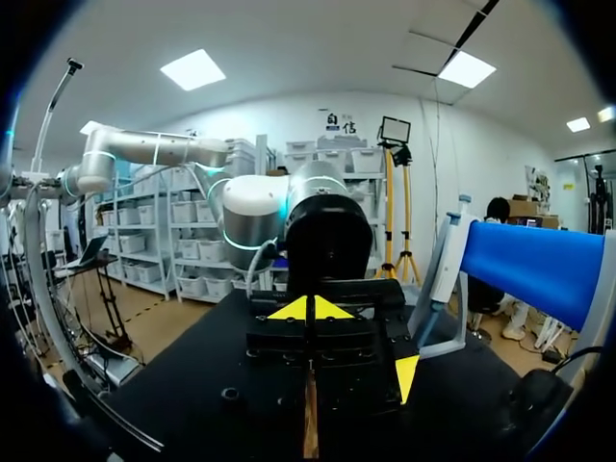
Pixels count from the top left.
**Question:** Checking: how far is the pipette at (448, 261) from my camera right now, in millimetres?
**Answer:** 212 millimetres

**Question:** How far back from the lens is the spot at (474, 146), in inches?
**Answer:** 84.0 inches

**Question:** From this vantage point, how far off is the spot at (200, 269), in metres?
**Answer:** 2.231 metres

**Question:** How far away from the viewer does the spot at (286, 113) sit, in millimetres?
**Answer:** 2296 millimetres

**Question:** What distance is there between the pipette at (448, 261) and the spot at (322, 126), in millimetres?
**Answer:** 2413 millimetres

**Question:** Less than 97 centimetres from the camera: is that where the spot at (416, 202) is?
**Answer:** no

